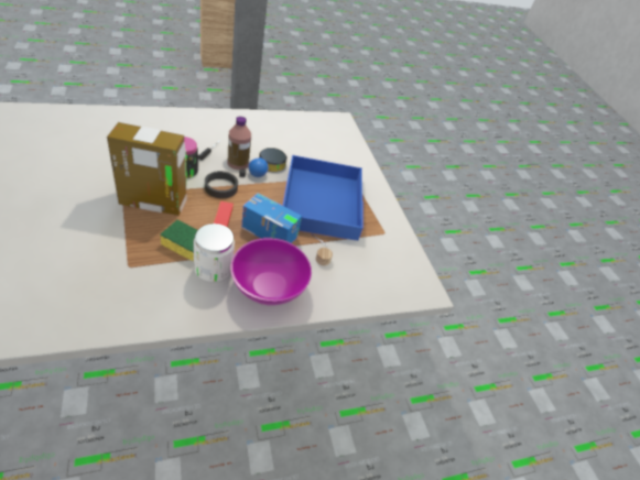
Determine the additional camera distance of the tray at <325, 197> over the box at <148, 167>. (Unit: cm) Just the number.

25.3

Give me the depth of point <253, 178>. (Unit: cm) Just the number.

129.5

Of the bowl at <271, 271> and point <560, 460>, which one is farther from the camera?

point <560, 460>

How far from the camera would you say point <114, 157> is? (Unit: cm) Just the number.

102.3

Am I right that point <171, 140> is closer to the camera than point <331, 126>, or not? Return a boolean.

True

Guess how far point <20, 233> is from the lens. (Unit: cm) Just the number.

101.0

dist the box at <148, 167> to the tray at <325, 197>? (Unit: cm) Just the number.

48.7

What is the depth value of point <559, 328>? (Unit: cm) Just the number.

210.4

